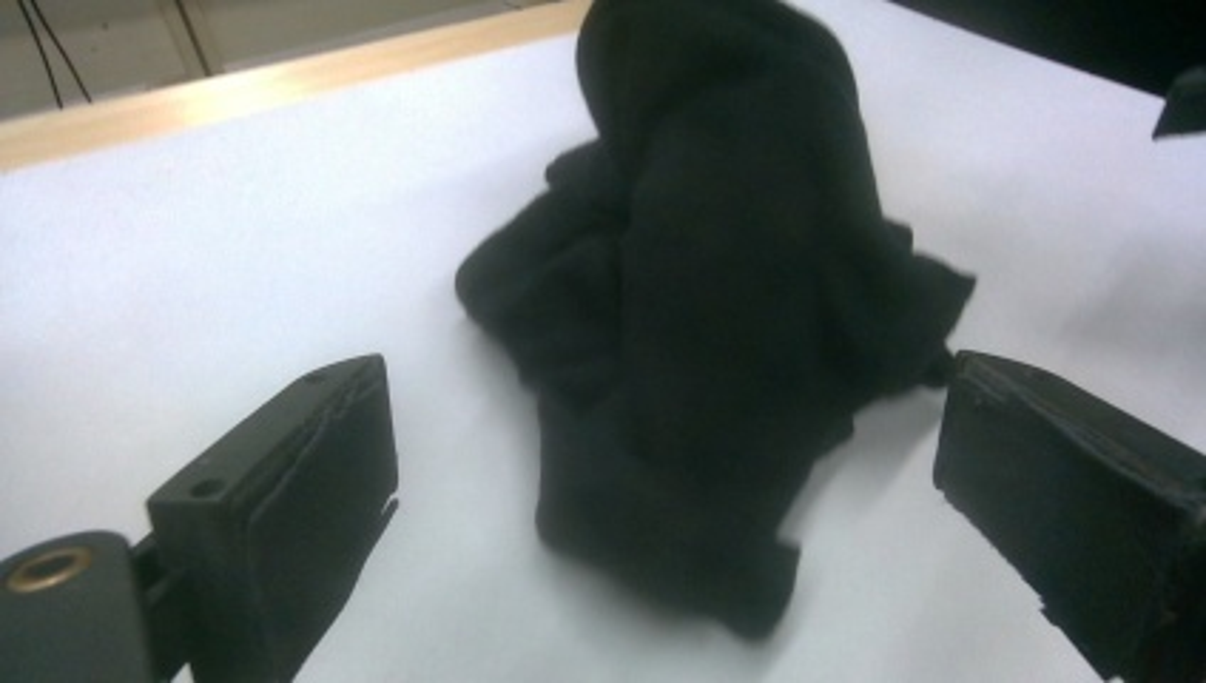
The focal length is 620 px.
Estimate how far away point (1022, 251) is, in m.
0.290
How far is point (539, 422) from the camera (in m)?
0.207
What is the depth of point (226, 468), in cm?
6.6
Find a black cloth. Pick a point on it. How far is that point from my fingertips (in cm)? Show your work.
Where the fingertips would meet: at (657, 381), depth: about 11.4 cm
Black cloth: at (709, 303), depth: about 17.0 cm
Ahead = object depth - fingertip depth = 17.0 - 11.4 = 5.6 cm
Right of the fingertips: about 1.9 cm
Down from the fingertips: about -1.8 cm
Distance = sqrt(ahead^2 + right^2 + down^2) = sqrt(5.6^2 + 1.9^2 + (-1.8)^2) = 6.2 cm
